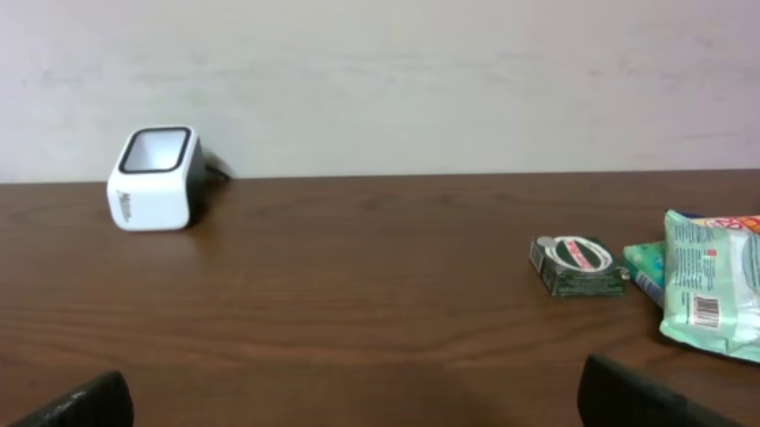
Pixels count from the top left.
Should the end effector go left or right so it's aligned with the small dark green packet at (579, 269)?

Right.

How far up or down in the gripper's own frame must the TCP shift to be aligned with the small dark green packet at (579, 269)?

Down: 102 millimeters.

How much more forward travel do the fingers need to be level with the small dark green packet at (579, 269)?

255 millimeters.

